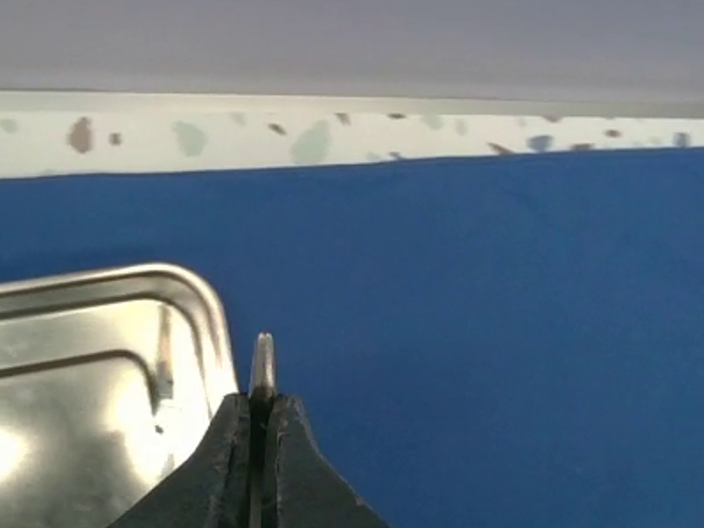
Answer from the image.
[INFO] range to the surface at column 530, row 497: 395 mm
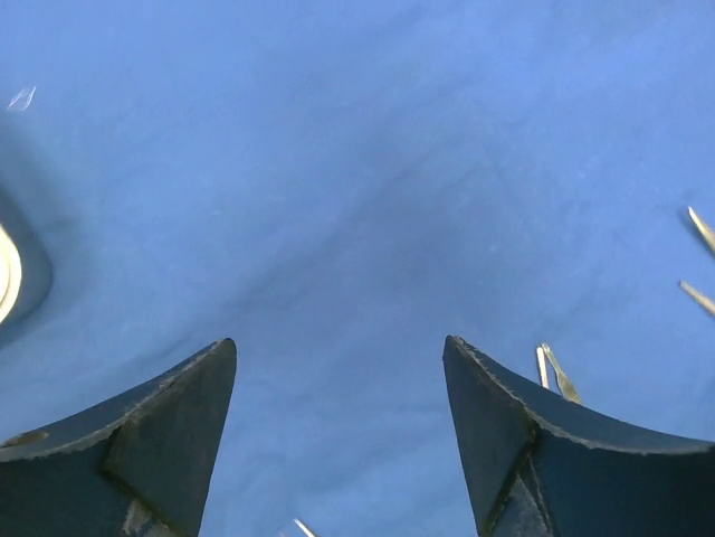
[INFO] range to the surface at column 167, row 313: 238 mm
